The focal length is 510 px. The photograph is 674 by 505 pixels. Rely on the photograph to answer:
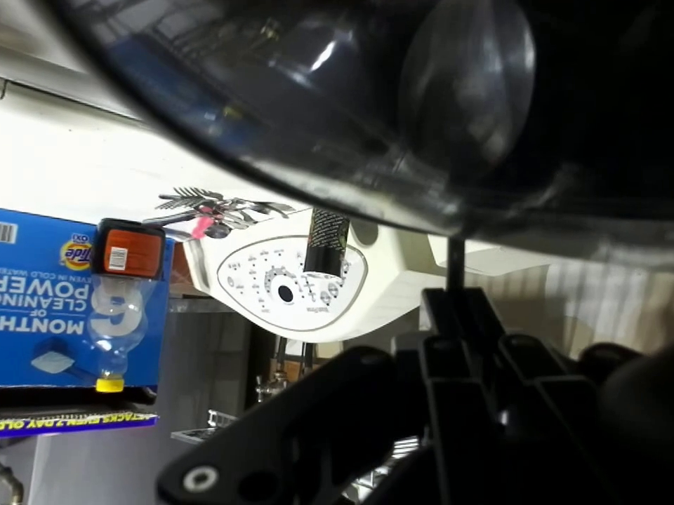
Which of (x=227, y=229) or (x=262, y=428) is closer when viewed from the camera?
(x=262, y=428)

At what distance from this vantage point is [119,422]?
798 millimetres

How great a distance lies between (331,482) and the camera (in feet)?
0.356

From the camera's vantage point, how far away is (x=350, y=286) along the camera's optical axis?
24.03 inches

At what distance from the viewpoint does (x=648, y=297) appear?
2.112 ft

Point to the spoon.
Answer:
(456,261)

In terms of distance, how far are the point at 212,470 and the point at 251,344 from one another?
1.371 m

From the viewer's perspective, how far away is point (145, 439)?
3.932ft

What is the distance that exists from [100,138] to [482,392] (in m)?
0.399

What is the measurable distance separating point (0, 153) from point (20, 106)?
108 millimetres

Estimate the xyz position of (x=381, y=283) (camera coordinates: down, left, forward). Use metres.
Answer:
(0.035, -0.050, 0.569)

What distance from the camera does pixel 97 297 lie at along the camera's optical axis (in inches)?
31.67

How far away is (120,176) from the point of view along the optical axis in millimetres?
548

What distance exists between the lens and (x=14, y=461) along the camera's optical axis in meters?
1.368

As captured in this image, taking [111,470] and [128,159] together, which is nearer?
[128,159]

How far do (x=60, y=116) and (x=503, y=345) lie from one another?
0.371 metres

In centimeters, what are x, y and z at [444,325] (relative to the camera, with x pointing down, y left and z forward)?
(2.0, -2.9, 13.6)
